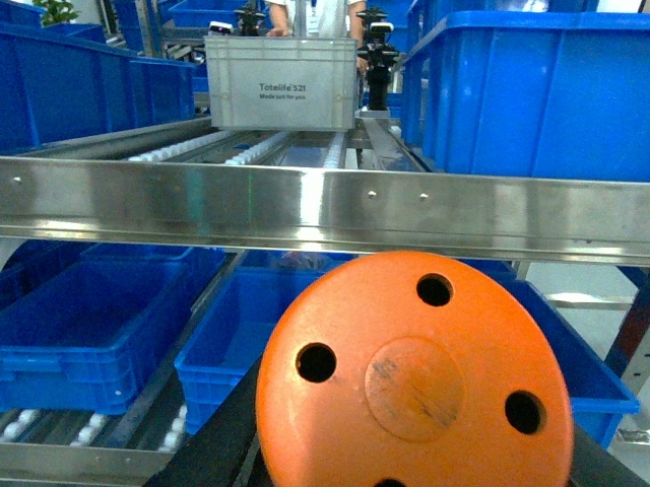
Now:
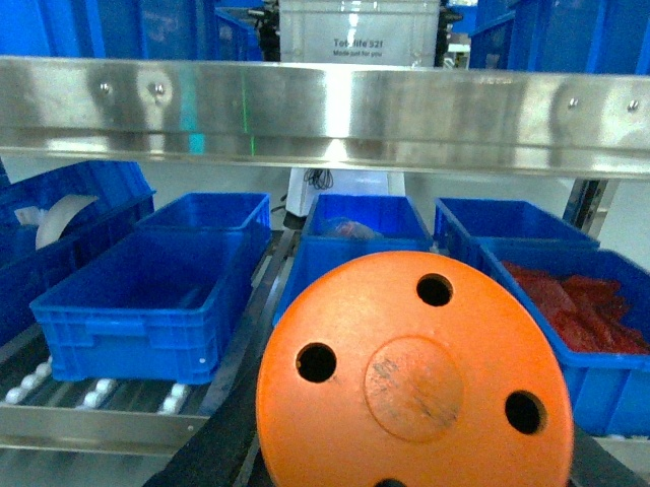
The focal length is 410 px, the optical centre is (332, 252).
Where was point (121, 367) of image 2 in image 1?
[41, 399]
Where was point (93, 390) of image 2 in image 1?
[16, 420]
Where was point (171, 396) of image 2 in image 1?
[88, 426]
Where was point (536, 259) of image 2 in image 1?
hidden
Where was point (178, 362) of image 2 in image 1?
[95, 394]
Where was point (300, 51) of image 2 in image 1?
[227, 94]
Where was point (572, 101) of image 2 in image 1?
[373, 193]
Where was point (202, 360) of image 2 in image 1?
[118, 392]
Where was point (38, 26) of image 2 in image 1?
out of view
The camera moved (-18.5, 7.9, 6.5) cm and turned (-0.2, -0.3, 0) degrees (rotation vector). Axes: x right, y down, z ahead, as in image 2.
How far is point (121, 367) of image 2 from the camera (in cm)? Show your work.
In image 1: (41, 399)
Lens distortion: small
Corrected for the turn = (41, 399) rotated by (0.2, 0.3, 0) degrees = (45, 397)
Disparity in x = 45 - 121 = -76 px
Pixels from centre = 45 - 332 = -287 px
Depth = (focal length · move right - pixels from centre · move ahead) / disparity = (410 · (-18.5) - (-287) · 6.5) / (-76) = (-7585 - (-1865.5)) / (-76) = -5719.5 / (-76) = 75.3 cm
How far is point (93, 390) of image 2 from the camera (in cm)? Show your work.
In image 1: (16, 420)
Lens distortion: small
Corrected for the turn = (16, 420) rotated by (0.2, 0.3, 0) degrees = (20, 418)
Disparity in x = 20 - 93 = -73 px
Pixels from centre = 20 - 332 = -312 px
Depth = (focal length · move right - pixels from centre · move ahead) / disparity = (410 · (-18.5) - (-312) · 6.5) / (-73) = (-7585 - (-2028)) / (-73) = -5557 / (-73) = 76.1 cm
